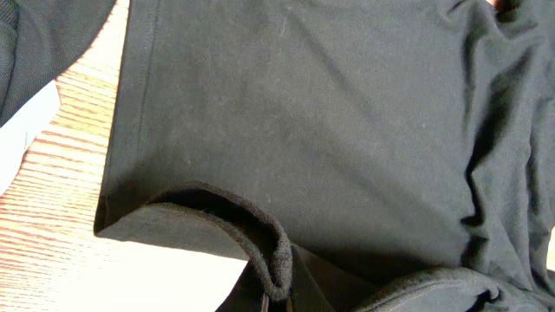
the spot at [127, 43] depth estimate = 203 millimeters
the spot at [332, 34] distance to camera = 257 millimeters
farther from camera (the spot at [342, 35] vs the spot at [87, 243]) = the spot at [342, 35]
the spot at [400, 196] camera depth = 304 millimeters
depth of the spot at [334, 156] = 269 millimeters
